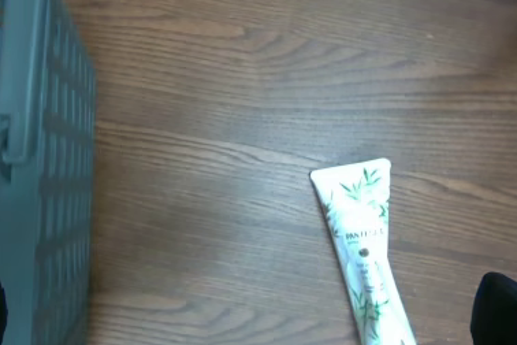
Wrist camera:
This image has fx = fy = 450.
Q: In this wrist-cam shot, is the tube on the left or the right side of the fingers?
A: right
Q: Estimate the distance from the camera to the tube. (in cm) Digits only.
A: 43.4
